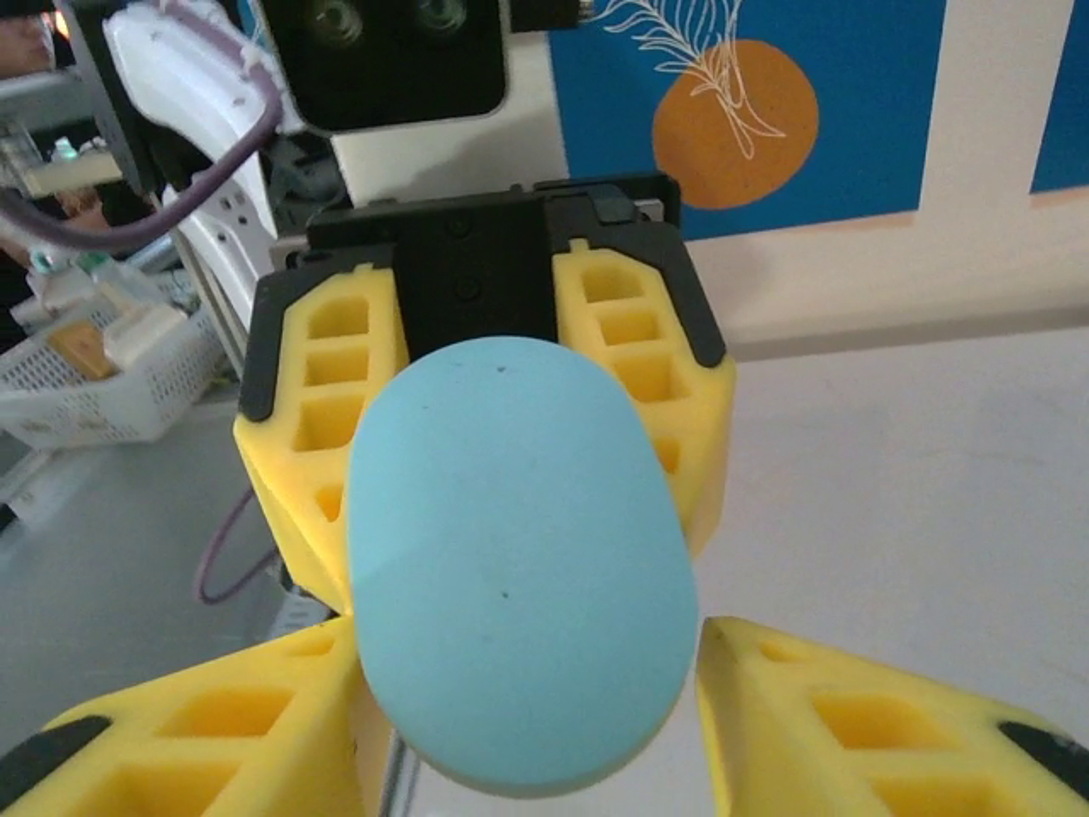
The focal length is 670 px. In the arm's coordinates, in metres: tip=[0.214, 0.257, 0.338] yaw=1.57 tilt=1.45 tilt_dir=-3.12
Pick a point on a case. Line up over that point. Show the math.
Case: at (519, 562)
Going straight down, the gripper lands at: (550, 647)
Gap right in the image ≈ 0.001 m
Gap up in the image ≈ -0.009 m (measured in the arm's xy plane; from this camera angle, the point appears above the landing spot)
Image right, in the arm's axes = (cos(yaw), sin(yaw)) = (cos(1.57), sin(1.57)) = (0.001, 1.000)
Image up, in the arm's axes = (-sin(yaw), cos(yaw)) = (-1.000, 0.001)
Move = gap right × image right + gap up × image up = 0.001 × (0.001, 1.000) + (-0.009) × (-1.000, 0.001) = (0.009, 0.001) m
Goal = tip + move = (0.214, 0.257) + (0.009, 0.001) = (0.223, 0.258) m
Length of the move = √(0.009² + 0.001²) = 0.009 m
Lined up before the move (within 0.02 m)? 0.009 < 0.02, so yes
